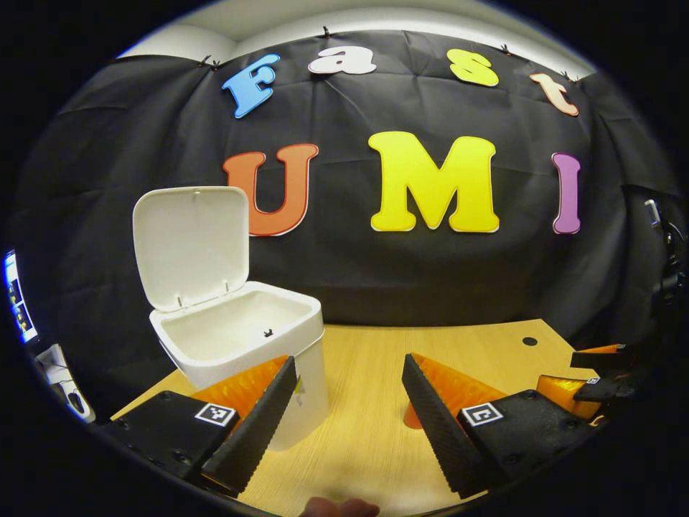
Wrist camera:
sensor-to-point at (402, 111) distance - 0.494 m.
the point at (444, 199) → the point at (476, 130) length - 0.266 m.
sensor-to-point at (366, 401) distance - 0.375 m.
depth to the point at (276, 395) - 0.097 m.
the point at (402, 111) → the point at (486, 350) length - 0.782 m.
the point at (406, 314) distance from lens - 0.644 m.
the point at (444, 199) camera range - 0.517 m.
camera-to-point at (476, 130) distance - 0.460 m.
